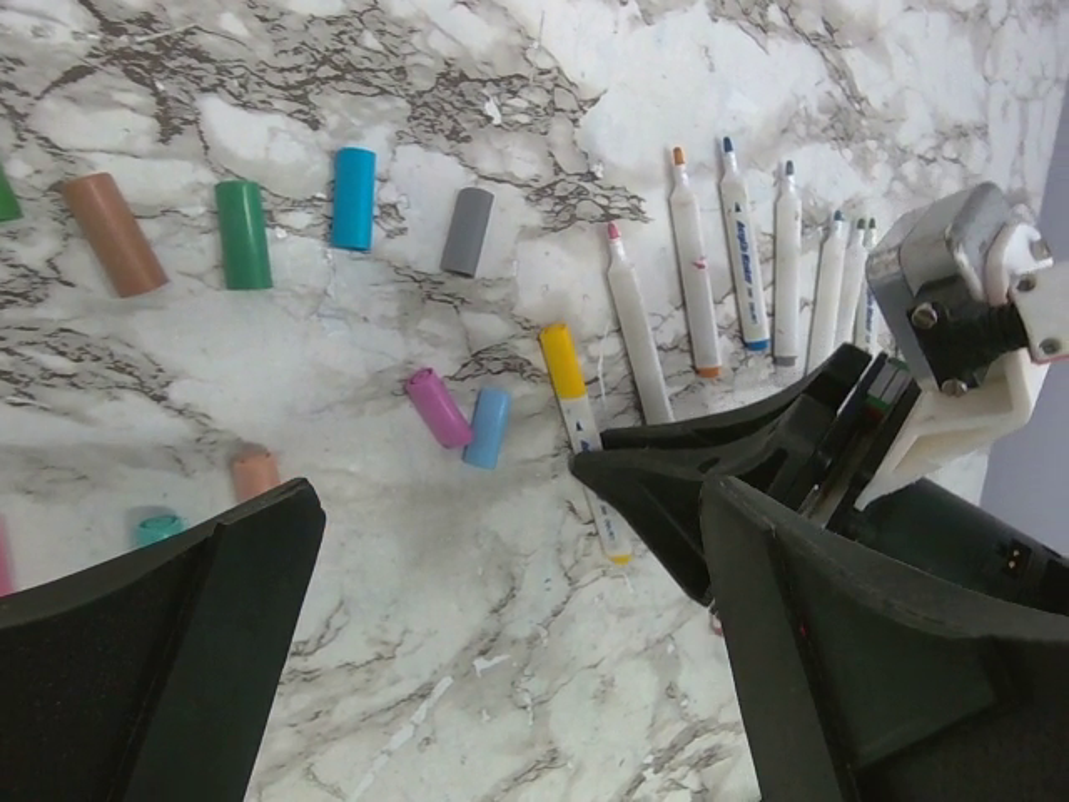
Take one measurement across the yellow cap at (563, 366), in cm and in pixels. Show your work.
True size ≈ 3.2 cm
Endpoints: (552, 326), (573, 399)
Size in pixels = √((573 − 552)² + (399 − 326)²) = 76 px
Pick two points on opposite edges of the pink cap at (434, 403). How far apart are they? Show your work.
True size ≈ 3.1 cm
Endpoints: (416, 374), (461, 445)
Size in pixels = √((461 − 416)² + (445 − 374)²) = 84 px
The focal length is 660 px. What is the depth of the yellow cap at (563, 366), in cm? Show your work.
Depth = focal length × true size / size in pixels = 660 × 3.2 / 76 = 27.8 cm
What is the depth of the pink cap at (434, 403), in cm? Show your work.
Depth = focal length × true size / size in pixels = 660 × 3.1 / 84 = 24.4 cm
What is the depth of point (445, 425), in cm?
23.9
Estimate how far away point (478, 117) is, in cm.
23.4
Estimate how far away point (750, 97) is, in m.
0.328
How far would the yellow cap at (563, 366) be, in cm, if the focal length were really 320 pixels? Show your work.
Depth = focal length × true size / size in pixels = 320 × 3.2 / 76 = 13.5 cm
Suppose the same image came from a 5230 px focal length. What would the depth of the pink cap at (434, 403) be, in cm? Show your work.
Depth = focal length × true size / size in pixels = 5230 × 3.1 / 84 = 193.0 cm
